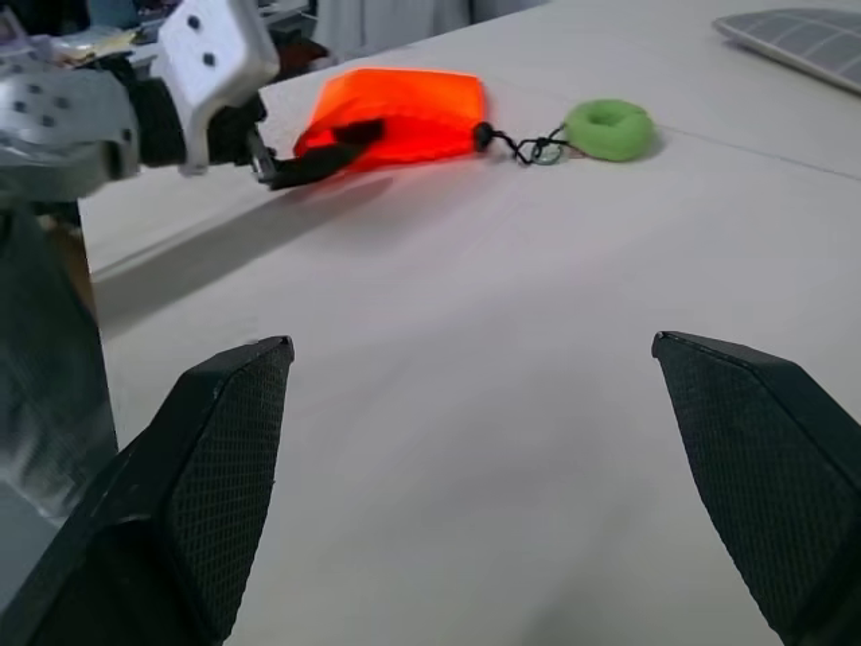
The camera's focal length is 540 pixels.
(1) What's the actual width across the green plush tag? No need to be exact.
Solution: Best guess: 57 mm.
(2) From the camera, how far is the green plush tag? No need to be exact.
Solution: 348 mm from the camera.
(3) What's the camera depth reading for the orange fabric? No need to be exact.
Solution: It's about 395 mm away.
